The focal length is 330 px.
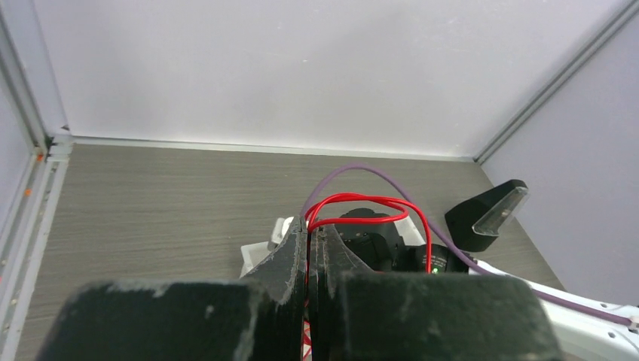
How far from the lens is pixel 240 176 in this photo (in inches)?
28.26

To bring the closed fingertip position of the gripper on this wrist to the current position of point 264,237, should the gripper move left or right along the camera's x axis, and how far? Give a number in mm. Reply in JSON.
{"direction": "left", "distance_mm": 104}

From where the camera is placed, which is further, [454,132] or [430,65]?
[454,132]

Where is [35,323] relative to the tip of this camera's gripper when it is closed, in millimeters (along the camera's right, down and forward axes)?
(-385, 176, 291)

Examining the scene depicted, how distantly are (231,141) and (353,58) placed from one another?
340 mm

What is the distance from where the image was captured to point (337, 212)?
2.418 ft

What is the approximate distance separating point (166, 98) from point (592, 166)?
1021 mm

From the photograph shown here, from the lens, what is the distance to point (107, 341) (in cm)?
3.0

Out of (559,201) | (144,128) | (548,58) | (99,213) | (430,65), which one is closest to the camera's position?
(99,213)

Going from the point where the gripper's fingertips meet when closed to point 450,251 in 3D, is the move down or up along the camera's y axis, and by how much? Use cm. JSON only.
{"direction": "down", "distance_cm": 6.9}

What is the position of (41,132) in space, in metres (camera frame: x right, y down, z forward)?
(-0.534, -0.093, 0.617)

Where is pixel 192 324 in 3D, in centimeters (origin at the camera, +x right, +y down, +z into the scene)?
(-1.2, 1.4, 3.1)

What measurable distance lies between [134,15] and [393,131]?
2.118ft

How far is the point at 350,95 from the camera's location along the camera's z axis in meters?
0.761

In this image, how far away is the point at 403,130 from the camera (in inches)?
35.59

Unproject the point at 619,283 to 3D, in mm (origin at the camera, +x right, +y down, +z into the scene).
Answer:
(708, 242, 761)

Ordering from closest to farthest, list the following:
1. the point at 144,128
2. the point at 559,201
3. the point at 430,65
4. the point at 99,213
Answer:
1. the point at 99,213
2. the point at 144,128
3. the point at 430,65
4. the point at 559,201

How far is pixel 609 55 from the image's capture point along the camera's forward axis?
2.599 ft

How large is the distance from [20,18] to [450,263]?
0.700m

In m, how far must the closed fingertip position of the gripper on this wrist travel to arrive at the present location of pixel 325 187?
0.631

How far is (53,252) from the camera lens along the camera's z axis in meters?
0.502

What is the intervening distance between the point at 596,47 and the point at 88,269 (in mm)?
1192

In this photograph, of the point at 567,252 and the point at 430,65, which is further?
the point at 567,252

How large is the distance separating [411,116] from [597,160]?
470 mm

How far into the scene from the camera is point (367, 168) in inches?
33.34

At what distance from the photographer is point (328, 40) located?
64.1cm
